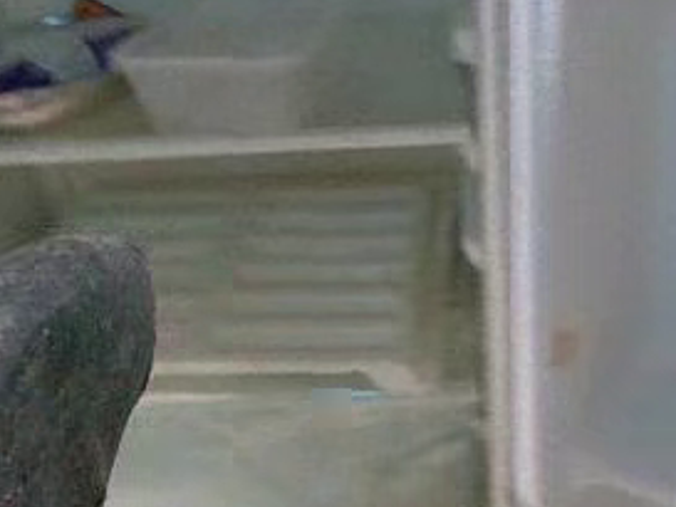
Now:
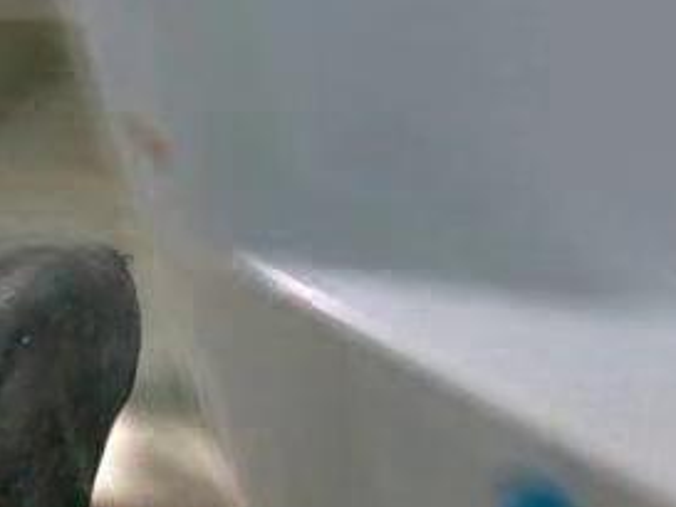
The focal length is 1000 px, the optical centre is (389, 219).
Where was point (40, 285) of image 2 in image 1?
on the gripper
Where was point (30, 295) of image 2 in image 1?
on the gripper
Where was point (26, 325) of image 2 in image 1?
on the gripper
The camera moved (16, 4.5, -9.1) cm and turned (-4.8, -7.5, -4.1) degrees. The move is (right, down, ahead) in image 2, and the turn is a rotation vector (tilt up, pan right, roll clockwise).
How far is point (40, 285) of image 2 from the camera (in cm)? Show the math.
Same point in image 1: it moves with the camera, so can't triangulate
Estimated depth ~ 8.2 cm
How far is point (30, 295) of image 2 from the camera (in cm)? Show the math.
Same point in image 1: it moves with the camera, so can't triangulate
Estimated depth ~ 8.0 cm
